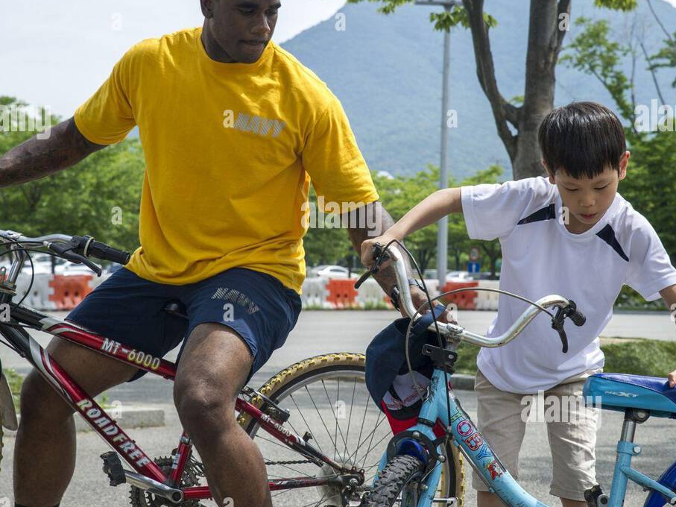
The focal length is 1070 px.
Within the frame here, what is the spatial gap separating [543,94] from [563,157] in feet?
30.4

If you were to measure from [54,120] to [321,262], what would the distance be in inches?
1426

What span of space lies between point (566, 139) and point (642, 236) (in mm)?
409

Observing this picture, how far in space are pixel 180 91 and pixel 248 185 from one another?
0.36 metres

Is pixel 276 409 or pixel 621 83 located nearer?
pixel 276 409

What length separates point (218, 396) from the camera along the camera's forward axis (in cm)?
290

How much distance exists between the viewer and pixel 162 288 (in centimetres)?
331

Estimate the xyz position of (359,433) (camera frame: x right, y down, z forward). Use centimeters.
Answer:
(8, 66, 391)

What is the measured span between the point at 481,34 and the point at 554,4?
3.26ft

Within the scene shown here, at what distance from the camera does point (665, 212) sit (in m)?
40.1

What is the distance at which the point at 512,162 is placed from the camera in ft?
41.0

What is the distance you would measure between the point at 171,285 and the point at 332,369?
724 millimetres

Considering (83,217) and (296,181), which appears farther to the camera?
(83,217)

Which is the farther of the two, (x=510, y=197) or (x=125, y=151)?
(x=125, y=151)

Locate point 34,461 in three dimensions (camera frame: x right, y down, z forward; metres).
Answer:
(-0.93, 0.64, 3.30)

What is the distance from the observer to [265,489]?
3.02m

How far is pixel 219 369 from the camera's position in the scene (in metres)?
2.93

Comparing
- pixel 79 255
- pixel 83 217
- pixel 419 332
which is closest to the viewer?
pixel 419 332

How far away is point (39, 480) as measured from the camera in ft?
10.8

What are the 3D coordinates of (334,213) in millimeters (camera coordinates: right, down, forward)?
(-12, -125, 3353)

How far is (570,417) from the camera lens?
130 inches

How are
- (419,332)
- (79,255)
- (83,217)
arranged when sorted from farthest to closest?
(83,217)
(79,255)
(419,332)

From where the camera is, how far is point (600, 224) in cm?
326
